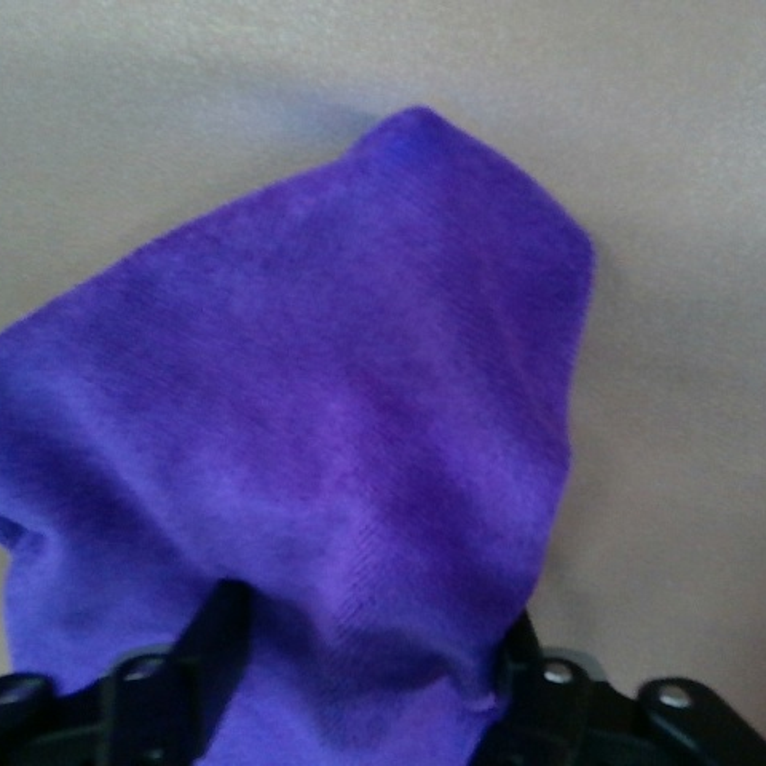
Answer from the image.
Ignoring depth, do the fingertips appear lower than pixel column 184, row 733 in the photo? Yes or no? no
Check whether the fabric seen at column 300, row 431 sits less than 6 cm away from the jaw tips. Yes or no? no
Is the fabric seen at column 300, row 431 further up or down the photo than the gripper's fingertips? up
